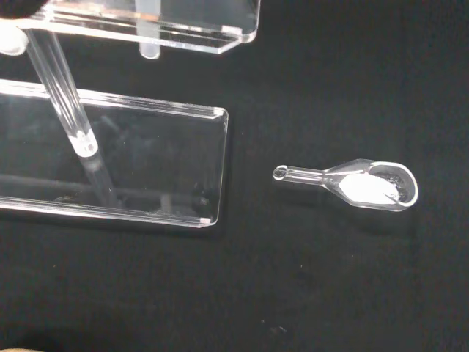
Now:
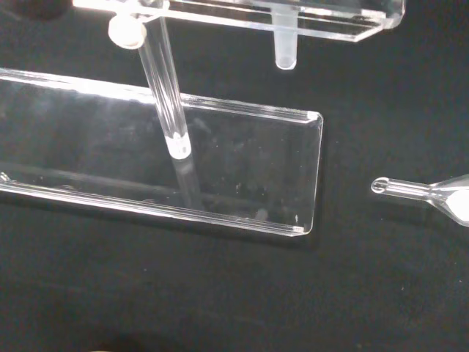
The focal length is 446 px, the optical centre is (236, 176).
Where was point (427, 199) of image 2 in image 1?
[322, 184]
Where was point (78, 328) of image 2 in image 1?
out of view
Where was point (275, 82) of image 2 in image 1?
[181, 78]
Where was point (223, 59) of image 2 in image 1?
[129, 55]
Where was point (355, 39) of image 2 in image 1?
[218, 51]
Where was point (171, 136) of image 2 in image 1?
[75, 135]
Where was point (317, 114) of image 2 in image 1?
[223, 110]
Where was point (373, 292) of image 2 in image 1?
[274, 272]
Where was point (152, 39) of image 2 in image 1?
[41, 42]
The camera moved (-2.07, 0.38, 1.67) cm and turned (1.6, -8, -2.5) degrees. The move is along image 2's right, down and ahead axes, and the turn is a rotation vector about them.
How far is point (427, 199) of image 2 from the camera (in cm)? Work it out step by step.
In image 1: (322, 184)
Lens distortion: small
With the camera's turn undone = (322, 184) rotated by (-1.6, 8, 2.5) degrees = (388, 202)
Disparity in x = 388 − 427 = -39 px
Pixels from centre = 388 − 236 = 152 px
Depth = (focal length × move right − pixels from centre × move ahead) ÷ disparity = (446 × (-2.07) − 152 × 1.67) ÷ (-39) = (-923.22 − 253.84) ÷ (-39) = -1177.06 ÷ (-39) = 30.2 cm
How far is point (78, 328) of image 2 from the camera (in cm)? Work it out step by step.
In image 1: out of view, so can't triangulate
Depth by eye ≈ 27.8 cm
